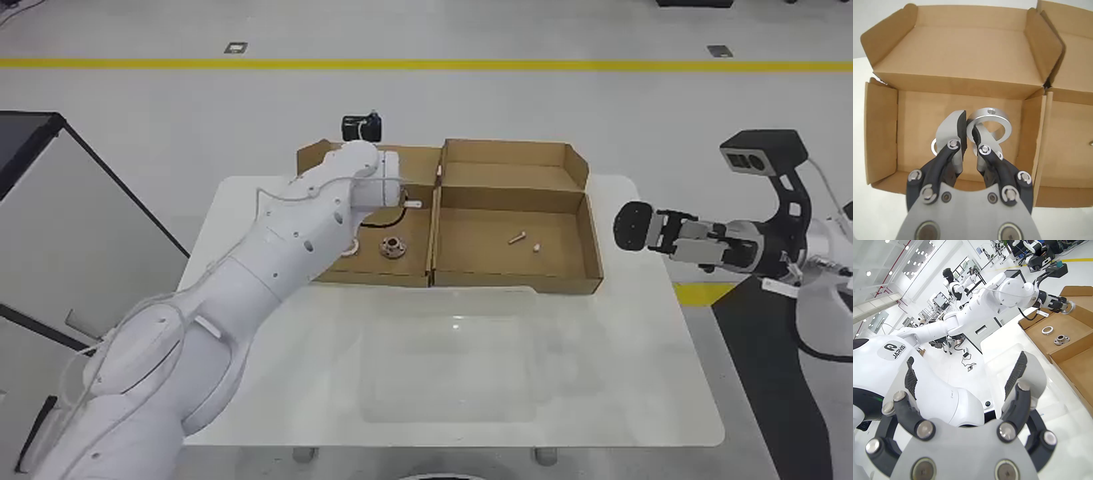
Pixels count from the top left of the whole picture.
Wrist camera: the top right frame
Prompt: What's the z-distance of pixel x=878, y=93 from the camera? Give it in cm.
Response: 20.6 cm, roughly.

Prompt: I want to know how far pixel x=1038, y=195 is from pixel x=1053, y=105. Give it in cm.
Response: It comes to 19.6 cm.

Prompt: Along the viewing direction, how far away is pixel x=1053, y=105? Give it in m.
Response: It's about 0.242 m away.

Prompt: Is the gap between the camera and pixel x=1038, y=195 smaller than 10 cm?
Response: no

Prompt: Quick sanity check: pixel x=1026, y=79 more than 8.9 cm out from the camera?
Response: yes

